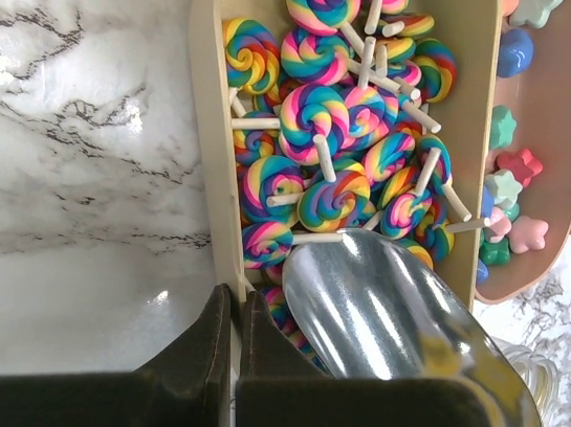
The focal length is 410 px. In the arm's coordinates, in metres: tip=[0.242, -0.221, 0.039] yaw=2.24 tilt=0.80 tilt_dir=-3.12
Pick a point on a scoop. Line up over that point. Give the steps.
Scoop: at (378, 315)
Where the gripper would land: (213, 282)
Gap right in the image ≈ 0.040 m
Gap up in the image ≈ -0.003 m
Image right, in the arm's axes = (cos(yaw), sin(yaw)) = (cos(2.24), sin(2.24)) = (-0.620, 0.784)
Image up, in the arm's axes = (-sin(yaw), cos(yaw)) = (-0.784, -0.620)
Move = gap right · image right + gap up · image up = 0.040 · (-0.620, 0.784) + (-0.003) · (-0.784, -0.620) = (-0.022, 0.033) m
Goal = tip + move = (0.242, -0.221) + (-0.022, 0.033) = (0.220, -0.188) m
Length of the move = √((-0.022)² + 0.033²) = 0.040 m
Lined up already (within 0.02 m)? 0.040 ≥ 0.02, so no
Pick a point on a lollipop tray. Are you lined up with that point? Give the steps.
Lollipop tray: at (466, 21)
Where the gripper would land: (213, 282)
Gap right in the image ≈ 0.086 m
Gap up in the image ≈ 0.100 m
Image right, in the arm's axes = (cos(yaw), sin(yaw)) = (cos(2.24), sin(2.24)) = (-0.620, 0.784)
Image up, in the arm's axes = (-sin(yaw), cos(yaw)) = (-0.784, -0.620)
Move = gap right · image right + gap up · image up = 0.086 · (-0.620, 0.784) + 0.100 · (-0.784, -0.620) = (-0.132, 0.005) m
Goal = tip + move = (0.242, -0.221) + (-0.132, 0.005) = (0.110, -0.216) m
Length of the move = √((-0.132)² + 0.005²) = 0.132 m
Lined up (within 0.02 m)? 0.132 ≥ 0.02, so no
